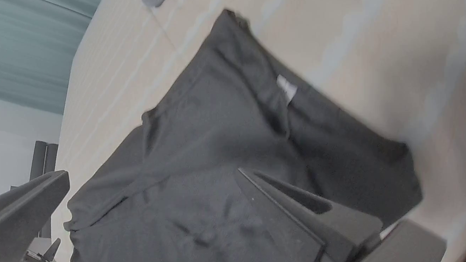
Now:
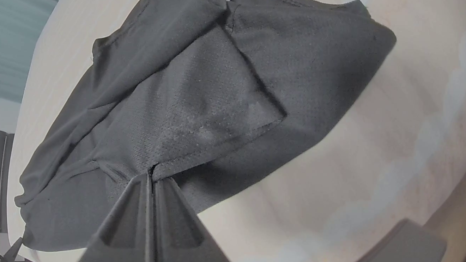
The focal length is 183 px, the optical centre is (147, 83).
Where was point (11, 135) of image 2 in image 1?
[52, 145]
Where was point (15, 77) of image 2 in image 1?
[53, 91]
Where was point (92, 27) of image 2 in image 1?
[134, 72]
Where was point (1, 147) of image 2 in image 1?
[42, 156]
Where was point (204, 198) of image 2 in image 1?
out of view
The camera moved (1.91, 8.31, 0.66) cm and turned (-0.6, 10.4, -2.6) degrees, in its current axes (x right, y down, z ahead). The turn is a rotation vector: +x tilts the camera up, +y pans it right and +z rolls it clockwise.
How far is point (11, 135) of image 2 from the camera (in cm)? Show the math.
Same point in image 1: (52, 145)
Lens distortion: too large to triangulate
Depth ≈ 189.6 cm
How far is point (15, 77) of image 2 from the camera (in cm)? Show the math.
Same point in image 1: (53, 91)
Lens distortion: too large to triangulate
Depth ≈ 191.6 cm
